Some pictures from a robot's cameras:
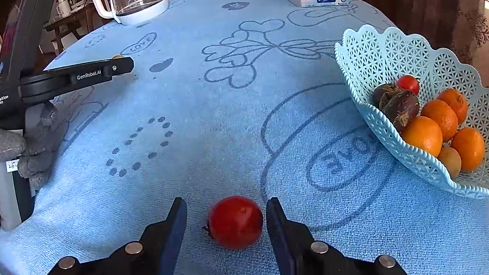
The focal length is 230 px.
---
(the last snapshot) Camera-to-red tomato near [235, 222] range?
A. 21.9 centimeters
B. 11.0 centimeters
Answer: B
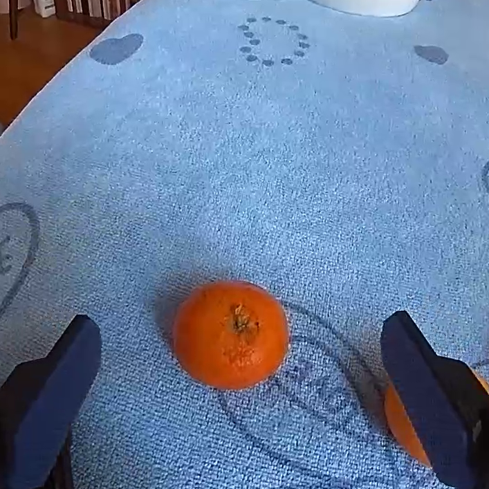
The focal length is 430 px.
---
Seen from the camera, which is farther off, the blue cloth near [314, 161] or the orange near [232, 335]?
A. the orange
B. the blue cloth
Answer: B
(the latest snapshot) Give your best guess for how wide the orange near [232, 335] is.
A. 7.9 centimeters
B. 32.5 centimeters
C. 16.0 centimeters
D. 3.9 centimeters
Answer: D
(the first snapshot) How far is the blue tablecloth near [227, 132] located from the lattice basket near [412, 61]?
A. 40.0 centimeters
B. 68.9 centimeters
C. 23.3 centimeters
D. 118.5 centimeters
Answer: C
